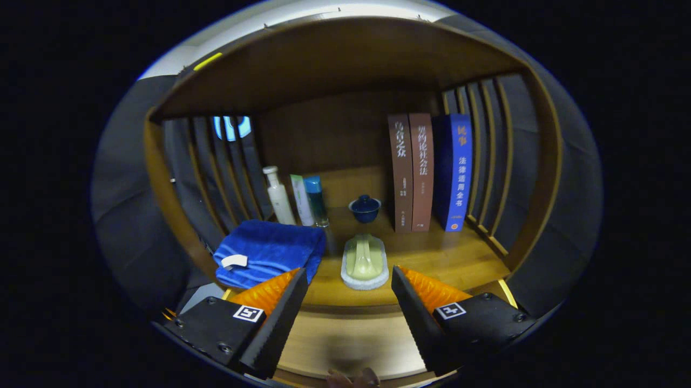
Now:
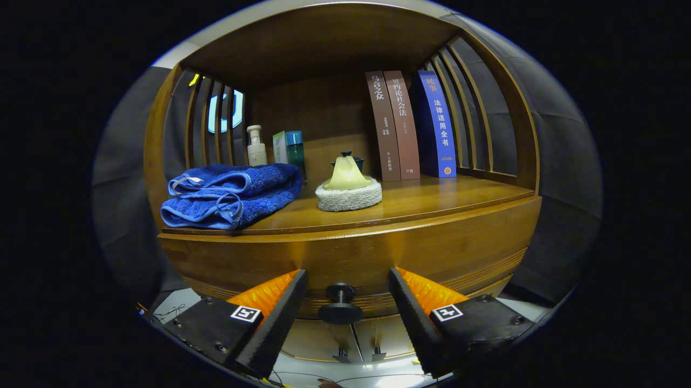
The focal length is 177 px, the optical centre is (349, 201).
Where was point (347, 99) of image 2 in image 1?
[365, 130]
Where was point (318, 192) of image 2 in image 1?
[343, 276]
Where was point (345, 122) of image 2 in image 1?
[363, 153]
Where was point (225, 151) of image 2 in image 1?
[245, 192]
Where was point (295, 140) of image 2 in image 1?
[314, 188]
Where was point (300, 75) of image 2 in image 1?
[309, 96]
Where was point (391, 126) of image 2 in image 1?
[409, 187]
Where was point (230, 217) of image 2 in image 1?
hidden
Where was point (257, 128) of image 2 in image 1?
[274, 171]
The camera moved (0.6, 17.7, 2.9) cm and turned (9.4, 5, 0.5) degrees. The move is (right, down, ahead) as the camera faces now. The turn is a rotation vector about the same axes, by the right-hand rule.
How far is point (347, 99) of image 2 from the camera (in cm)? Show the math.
Same point in image 1: (365, 130)
Lens distortion: too large to triangulate
Depth by eye ≈ 41.9 cm
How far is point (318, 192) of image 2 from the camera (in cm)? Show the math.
Same point in image 1: (343, 276)
Lens distortion: too large to triangulate
Depth by eye ≈ 18.8 cm
